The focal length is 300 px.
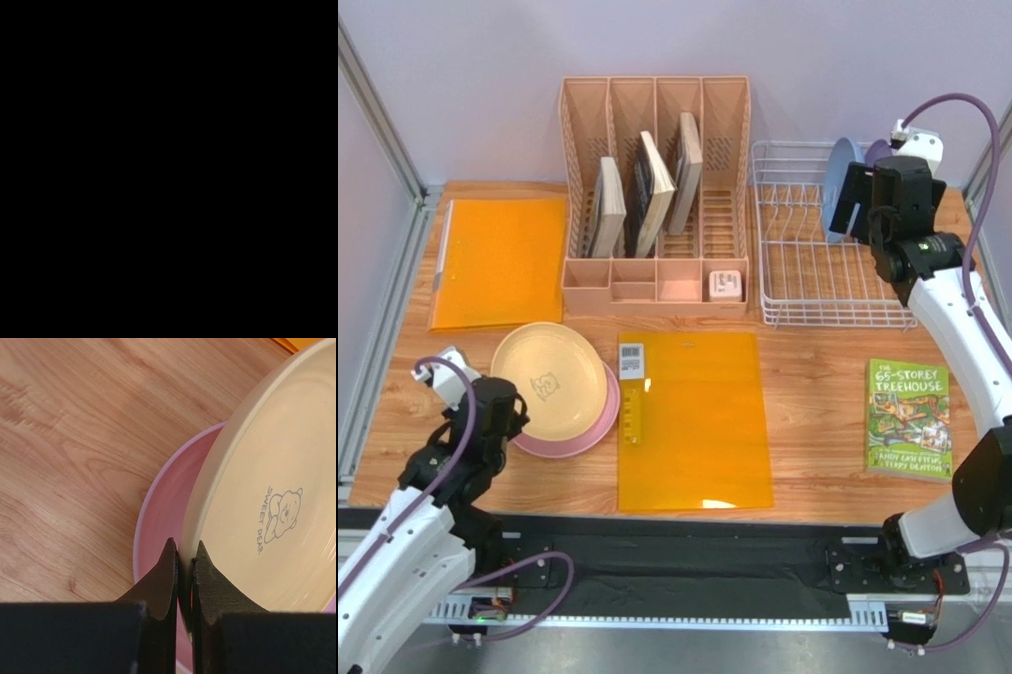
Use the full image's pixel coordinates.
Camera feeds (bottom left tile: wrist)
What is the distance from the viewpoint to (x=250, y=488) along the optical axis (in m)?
0.15

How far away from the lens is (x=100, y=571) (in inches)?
8.36

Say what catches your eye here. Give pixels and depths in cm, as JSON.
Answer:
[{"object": "pink plate", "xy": [159, 520], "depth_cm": 20.8}, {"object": "cream-yellow plate", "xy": [299, 471], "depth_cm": 17.5}]

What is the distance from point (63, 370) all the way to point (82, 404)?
0.03 meters

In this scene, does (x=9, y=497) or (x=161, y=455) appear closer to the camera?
(x=9, y=497)

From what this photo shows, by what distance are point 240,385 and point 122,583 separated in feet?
0.59

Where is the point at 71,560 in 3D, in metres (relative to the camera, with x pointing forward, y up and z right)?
(0.208, -0.037, -0.065)

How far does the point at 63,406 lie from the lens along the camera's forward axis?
21.3 cm

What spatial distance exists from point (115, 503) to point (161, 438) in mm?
59

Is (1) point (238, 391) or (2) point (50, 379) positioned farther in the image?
(1) point (238, 391)

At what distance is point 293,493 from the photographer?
0.18 m

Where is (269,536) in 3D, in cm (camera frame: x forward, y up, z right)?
(17.8, -1.8, 6.1)

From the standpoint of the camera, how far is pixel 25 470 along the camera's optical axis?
0.21m

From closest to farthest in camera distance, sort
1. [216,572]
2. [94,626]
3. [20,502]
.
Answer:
1. [94,626]
2. [216,572]
3. [20,502]

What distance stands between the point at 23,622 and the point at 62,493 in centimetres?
18.5

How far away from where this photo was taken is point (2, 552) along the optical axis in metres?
0.20

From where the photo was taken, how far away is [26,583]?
7.94 inches

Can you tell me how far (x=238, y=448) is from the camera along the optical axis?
13.8cm
